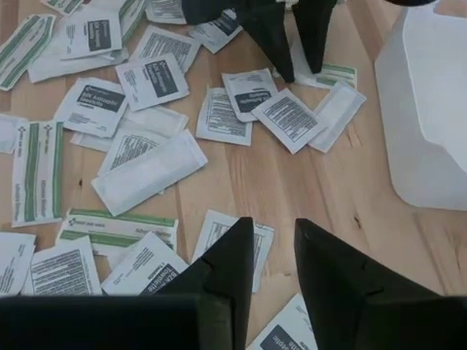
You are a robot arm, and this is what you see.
<question>The plain white packet seen at [128, 185] is to the right of the end effector, true?</question>
<answer>Nope</answer>
<question>left/right distance from the fingertips to the narrow white-and-green strip packet seen at [37, 163]
I need it in millimetres.</question>
<answer>Just about 178 mm left.</answer>
<question>Advance the TCP 73 mm along its approach direction: would it remain short of the plain white packet seen at [128, 185]?</question>
<answer>Yep</answer>
